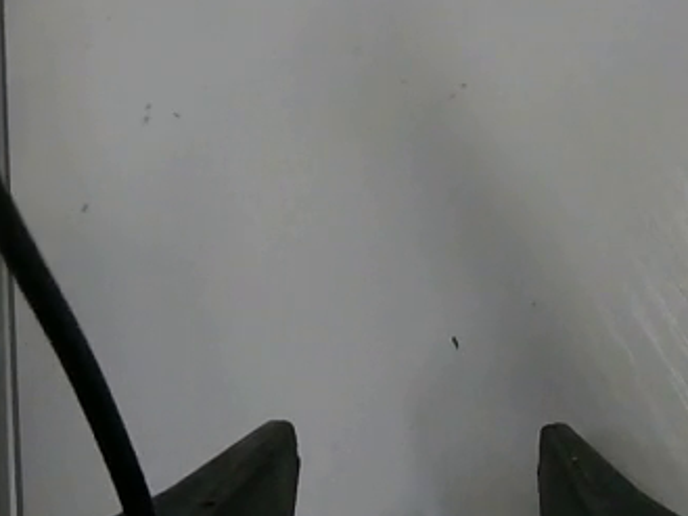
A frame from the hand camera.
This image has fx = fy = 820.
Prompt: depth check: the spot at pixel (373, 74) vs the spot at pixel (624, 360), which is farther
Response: spot at pixel (373, 74)

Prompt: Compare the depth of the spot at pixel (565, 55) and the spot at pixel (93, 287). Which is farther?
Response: spot at pixel (93, 287)

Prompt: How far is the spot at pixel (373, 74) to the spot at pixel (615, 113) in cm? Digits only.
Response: 7.9

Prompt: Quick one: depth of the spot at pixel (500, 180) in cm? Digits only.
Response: 18.2

